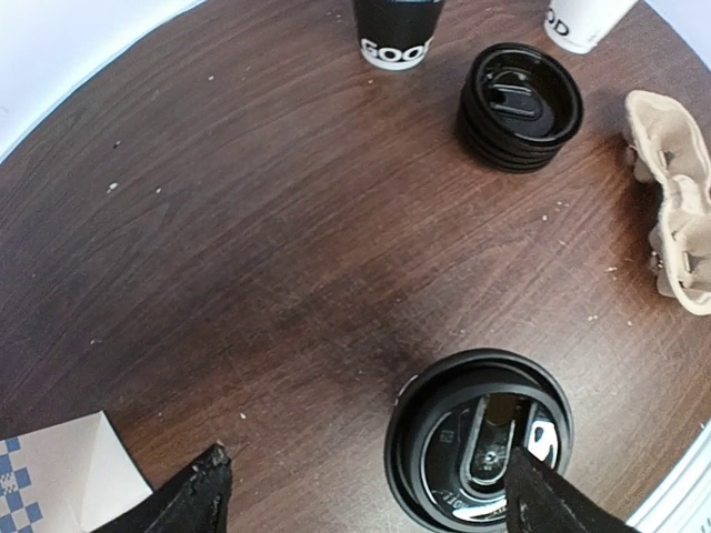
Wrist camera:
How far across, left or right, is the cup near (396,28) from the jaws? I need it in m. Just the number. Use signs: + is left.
-0.020
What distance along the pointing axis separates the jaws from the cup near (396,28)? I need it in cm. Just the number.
24.5
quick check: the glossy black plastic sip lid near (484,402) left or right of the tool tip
right
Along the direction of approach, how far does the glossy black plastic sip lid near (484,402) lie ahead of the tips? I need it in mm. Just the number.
41
